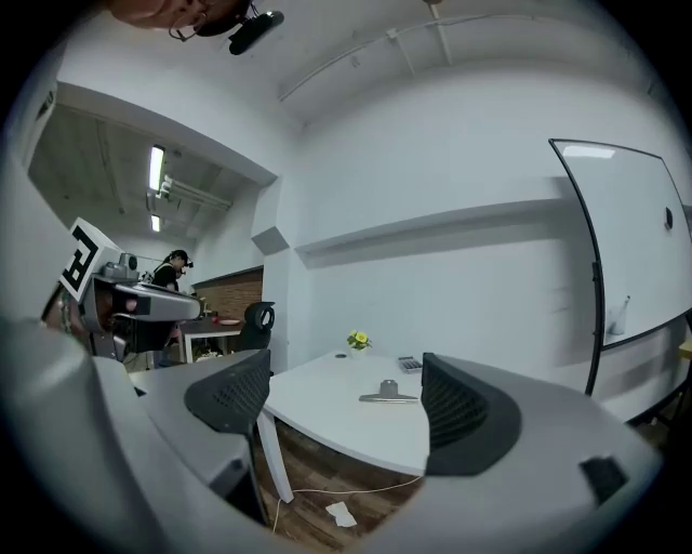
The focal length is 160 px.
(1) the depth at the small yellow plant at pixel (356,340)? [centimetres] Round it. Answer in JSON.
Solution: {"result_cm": 77}
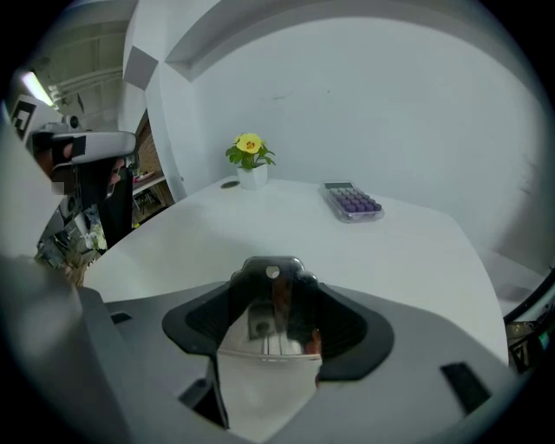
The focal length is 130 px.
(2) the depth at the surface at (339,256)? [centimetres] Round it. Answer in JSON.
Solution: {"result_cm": 17}
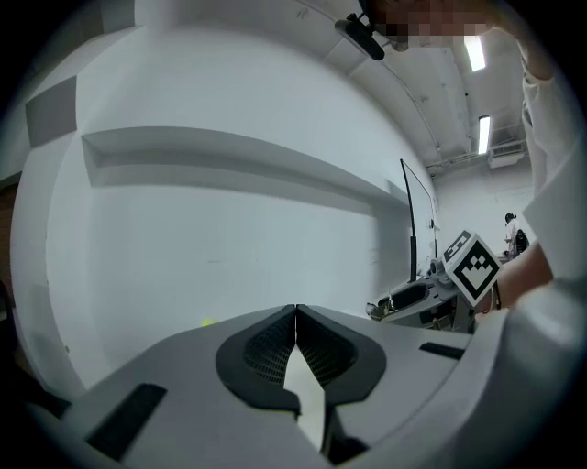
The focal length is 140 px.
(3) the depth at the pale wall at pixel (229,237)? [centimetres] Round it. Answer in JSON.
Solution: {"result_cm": 51}
